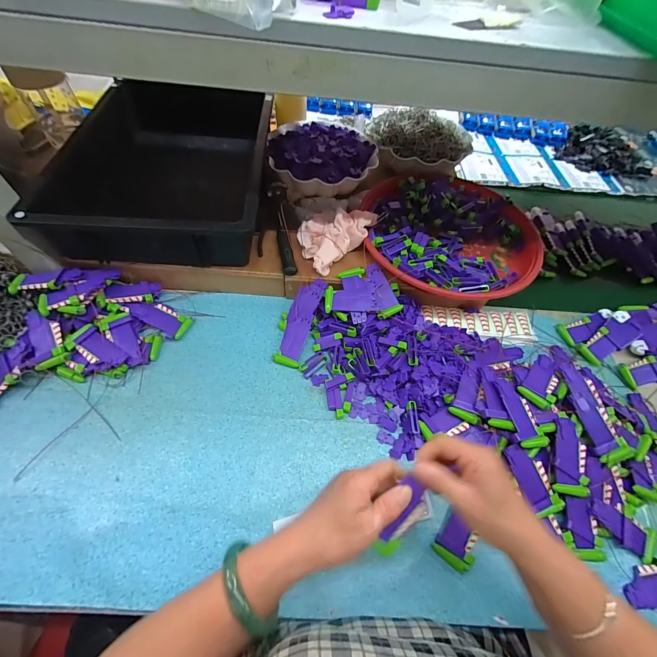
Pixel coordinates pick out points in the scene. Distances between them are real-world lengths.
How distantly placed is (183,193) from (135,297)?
13.07 inches

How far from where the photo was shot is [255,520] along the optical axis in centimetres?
38.0

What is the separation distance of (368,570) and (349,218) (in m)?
0.487

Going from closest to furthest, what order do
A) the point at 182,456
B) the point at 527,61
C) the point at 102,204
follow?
the point at 527,61
the point at 182,456
the point at 102,204

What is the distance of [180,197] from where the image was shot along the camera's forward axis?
71.7cm

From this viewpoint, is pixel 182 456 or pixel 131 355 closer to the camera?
pixel 182 456

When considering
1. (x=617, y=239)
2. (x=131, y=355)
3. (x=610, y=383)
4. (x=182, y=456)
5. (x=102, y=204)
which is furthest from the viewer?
(x=617, y=239)

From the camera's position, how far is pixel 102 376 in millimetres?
449

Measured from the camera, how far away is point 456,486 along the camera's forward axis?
0.920ft

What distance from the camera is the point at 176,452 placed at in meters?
0.412

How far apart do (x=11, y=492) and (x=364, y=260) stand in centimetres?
55.2

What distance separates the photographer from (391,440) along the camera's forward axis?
1.441ft

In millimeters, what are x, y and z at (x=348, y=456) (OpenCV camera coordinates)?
(27, 173, 425)

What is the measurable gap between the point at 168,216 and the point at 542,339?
0.813 metres

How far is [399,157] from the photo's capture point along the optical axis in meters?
0.625

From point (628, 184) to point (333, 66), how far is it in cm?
90.4

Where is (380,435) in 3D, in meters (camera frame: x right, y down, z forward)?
(0.074, 0.150, 0.442)

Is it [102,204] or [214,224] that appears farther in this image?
[102,204]

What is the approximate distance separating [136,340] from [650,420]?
30.93 inches

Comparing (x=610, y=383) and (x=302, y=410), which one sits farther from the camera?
(x=610, y=383)

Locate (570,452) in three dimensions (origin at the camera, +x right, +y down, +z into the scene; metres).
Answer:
(0.305, 0.156, 0.397)

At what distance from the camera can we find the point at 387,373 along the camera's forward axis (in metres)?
0.470

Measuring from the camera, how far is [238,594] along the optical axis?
26.0 cm
